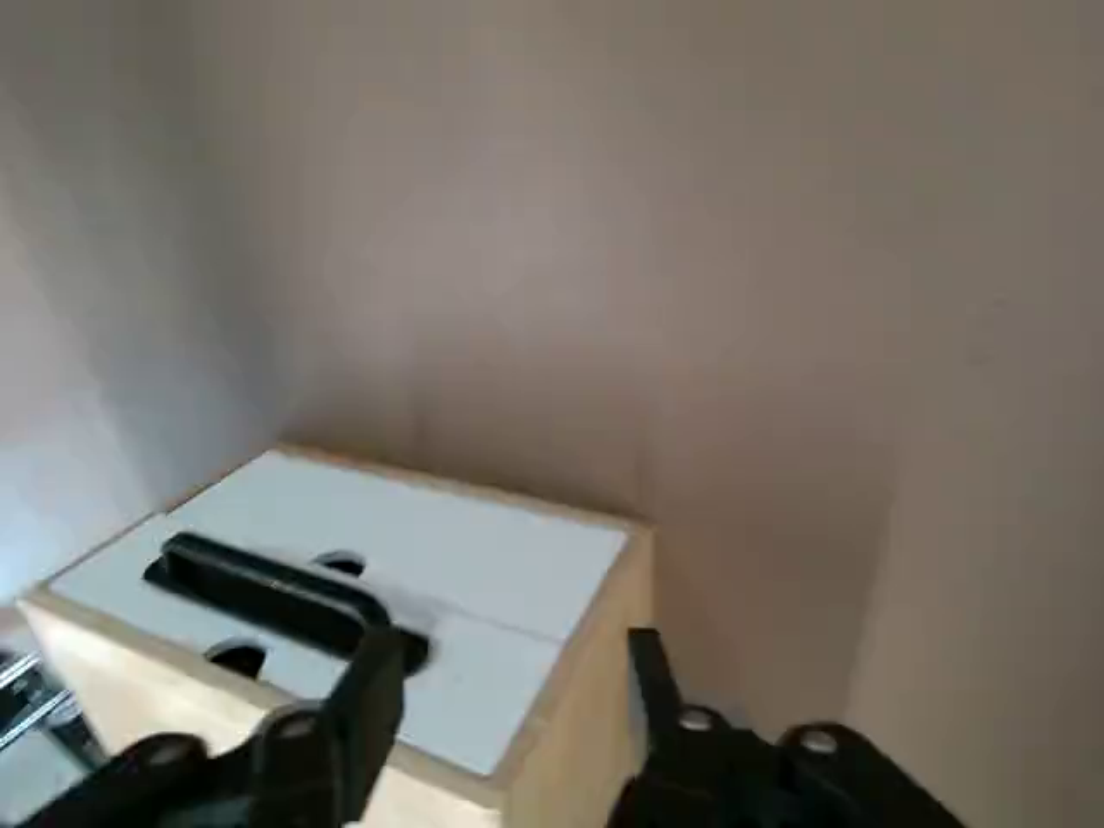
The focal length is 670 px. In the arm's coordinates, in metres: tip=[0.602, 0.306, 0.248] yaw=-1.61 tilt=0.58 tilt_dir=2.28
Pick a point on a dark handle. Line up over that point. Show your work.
Dark handle: pixel (275, 582)
Where the gripper would land: (740, 318)
Error right in the picture ~ -0.200 m
Error up in the picture ~ -0.127 m
Picture right, in the arm's axes = (cos(yaw), sin(yaw)) = (cos(-1.61), sin(-1.61)) = (-0.039, -0.999)
Picture up, in the arm's axes = (-sin(yaw), cos(yaw)) = (0.999, -0.039)
Move = error right * picture right + error up * picture up = -0.200 * (-0.039, -0.999) + (-0.127) * (0.999, -0.039) = (-0.119, 0.205) m
Goal = tip + move = (0.602, 0.306) + (-0.119, 0.205) = (0.483, 0.511) m
Length of the move = sqrt((-0.119)**2 + 0.205**2) = 0.237 m
Lined up already (within 0.02 m)? 0.237 >= 0.02, so no
